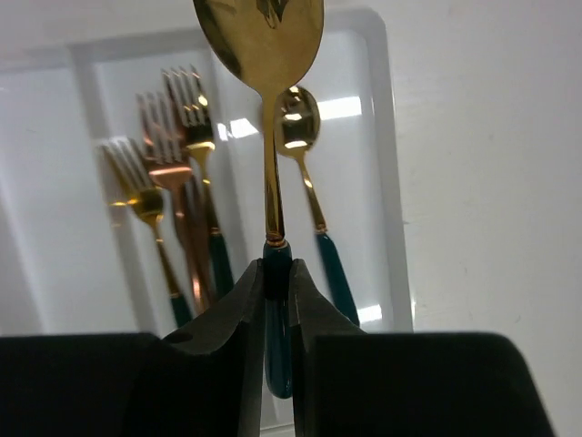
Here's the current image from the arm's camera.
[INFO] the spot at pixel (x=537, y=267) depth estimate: 0.289 meters.
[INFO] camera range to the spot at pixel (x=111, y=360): 0.032 meters.
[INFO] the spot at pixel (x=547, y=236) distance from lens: 0.284 meters.
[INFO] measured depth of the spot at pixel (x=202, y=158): 0.243 meters.
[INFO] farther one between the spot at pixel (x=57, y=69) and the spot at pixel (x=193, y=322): The spot at pixel (x=57, y=69).
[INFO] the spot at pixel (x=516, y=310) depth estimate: 0.295 meters.
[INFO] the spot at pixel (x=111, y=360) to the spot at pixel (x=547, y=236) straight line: 0.335 meters.
